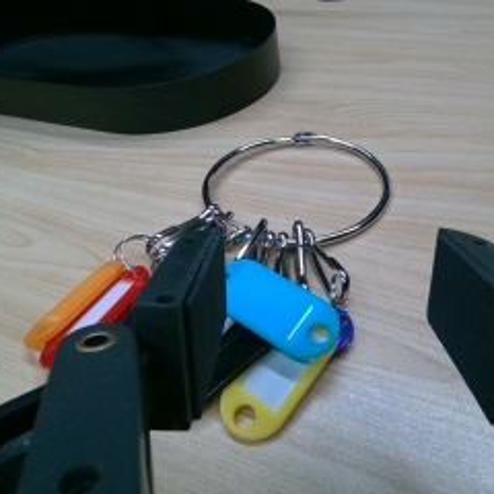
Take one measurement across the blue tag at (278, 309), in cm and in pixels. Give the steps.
Physical size ≈ 2.0 cm
Endpoints: (261, 337), (294, 284)
Apparent size = √((294 − 261)² + (337 − 284)²) = 62 px
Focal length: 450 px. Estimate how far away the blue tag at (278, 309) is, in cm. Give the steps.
Distance = focal length × physical size / apparent size = 450 × 2.0 / 62 = 14.5 cm
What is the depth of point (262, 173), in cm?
23.0
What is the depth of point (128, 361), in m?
0.064
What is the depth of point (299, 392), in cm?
13.7
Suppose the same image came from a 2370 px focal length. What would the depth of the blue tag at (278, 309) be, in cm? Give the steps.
Distance = focal length × physical size / apparent size = 2370 × 2.0 / 62 = 76.5 cm
